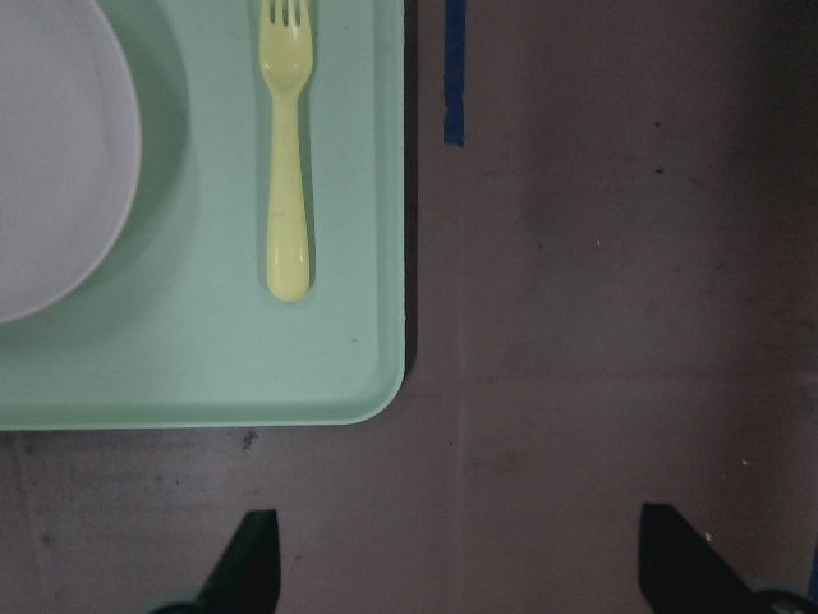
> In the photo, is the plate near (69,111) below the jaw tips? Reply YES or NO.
NO.
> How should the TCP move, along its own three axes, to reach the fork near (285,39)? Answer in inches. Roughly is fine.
Left by 3in, up by 7in, forward by 6in.
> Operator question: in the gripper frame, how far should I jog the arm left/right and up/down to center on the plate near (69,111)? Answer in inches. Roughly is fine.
Left by 7in, up by 6in.
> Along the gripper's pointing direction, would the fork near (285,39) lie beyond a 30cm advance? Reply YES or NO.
NO.
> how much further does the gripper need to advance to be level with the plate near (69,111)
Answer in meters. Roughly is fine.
0.15m.
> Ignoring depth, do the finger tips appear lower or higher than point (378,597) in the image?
Higher.
